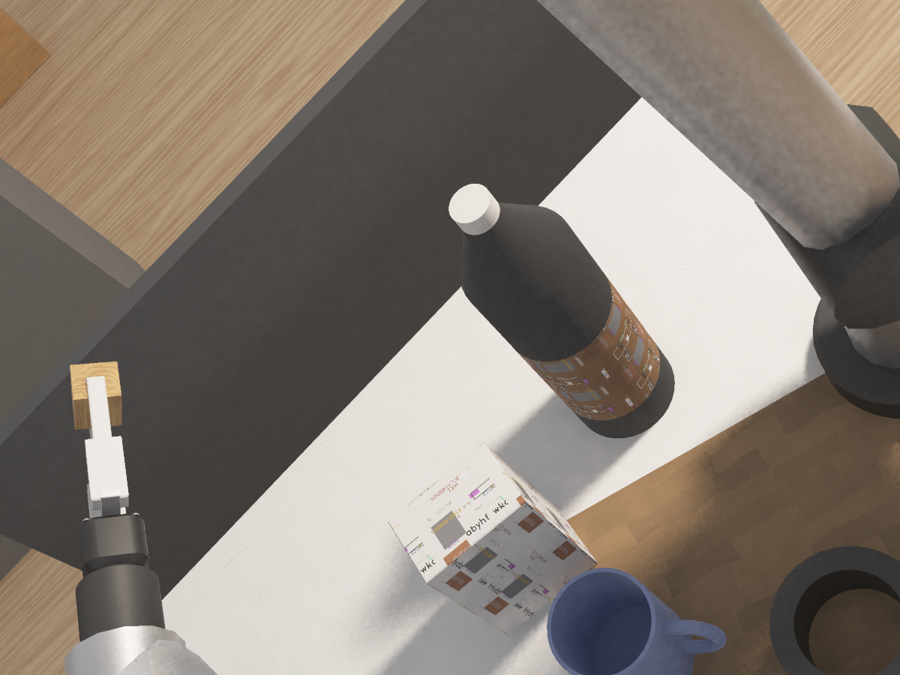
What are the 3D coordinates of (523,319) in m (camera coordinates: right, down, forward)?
(0.051, -0.012, 0.946)

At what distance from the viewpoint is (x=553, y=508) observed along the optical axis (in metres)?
1.094

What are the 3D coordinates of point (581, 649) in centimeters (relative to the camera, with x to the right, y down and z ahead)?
(9.9, 23.5, 102.7)

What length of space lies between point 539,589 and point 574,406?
0.146 metres

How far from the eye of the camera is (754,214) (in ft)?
3.812

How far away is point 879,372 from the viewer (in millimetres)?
1016

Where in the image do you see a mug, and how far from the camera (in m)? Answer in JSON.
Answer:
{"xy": [619, 628], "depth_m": 1.051}

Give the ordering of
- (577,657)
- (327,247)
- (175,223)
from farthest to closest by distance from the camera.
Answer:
(175,223) → (327,247) → (577,657)

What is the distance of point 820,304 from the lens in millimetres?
1061

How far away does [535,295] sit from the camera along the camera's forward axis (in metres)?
0.930

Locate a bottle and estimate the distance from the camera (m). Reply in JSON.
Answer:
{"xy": [561, 313], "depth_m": 0.951}

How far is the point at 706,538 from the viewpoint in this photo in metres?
1.056

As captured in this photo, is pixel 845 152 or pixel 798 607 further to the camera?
pixel 798 607

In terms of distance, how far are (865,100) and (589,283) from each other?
1180mm

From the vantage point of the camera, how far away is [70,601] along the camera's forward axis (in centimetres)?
223.0

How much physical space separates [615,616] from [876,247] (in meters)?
0.377

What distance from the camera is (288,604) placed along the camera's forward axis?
47.16 inches

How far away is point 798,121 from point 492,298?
0.882 ft

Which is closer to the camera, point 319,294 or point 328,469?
point 328,469
